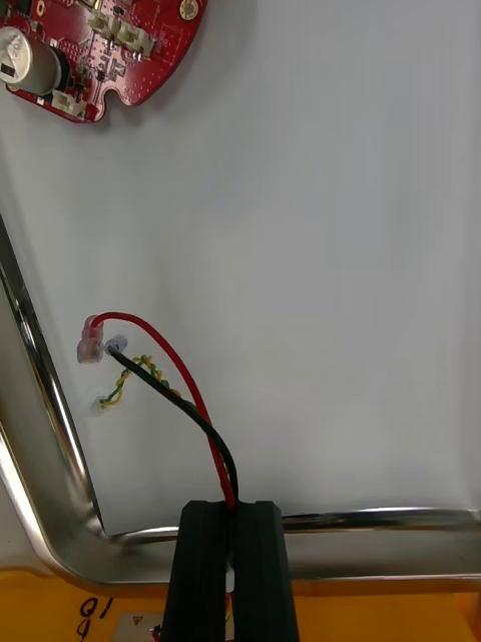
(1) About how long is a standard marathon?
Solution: About 42 kilometres
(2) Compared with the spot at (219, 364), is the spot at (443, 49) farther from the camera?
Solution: No.
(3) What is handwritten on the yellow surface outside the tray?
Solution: Black characters, like "Q1" and "9"
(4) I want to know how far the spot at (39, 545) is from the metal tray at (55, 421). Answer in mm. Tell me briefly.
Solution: About 60 millimeters, straight-line.
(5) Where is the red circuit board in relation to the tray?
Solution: The red circuit board is in the tray, at its far left.
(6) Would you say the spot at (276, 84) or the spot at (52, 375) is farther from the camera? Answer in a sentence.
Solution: The spot at (52, 375), it's more distant.
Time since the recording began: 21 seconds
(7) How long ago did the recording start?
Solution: 21 seconds ago
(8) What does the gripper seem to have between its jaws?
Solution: Red and black wires
